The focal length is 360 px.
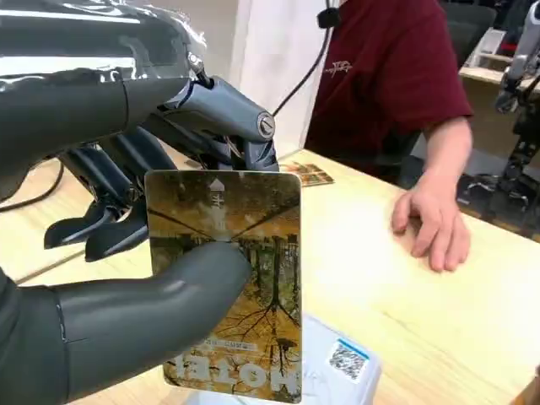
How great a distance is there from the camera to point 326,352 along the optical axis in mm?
254

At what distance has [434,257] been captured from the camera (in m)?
0.395

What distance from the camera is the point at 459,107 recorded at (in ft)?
1.859

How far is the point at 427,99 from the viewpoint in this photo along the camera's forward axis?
1.895 feet

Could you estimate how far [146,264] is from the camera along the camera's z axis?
33.3 cm

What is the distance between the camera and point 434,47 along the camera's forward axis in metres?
0.570

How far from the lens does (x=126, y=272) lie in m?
0.317

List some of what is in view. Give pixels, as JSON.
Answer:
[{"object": "sensor", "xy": [340, 366]}, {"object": "card", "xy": [272, 287]}]

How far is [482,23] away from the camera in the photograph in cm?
78.0
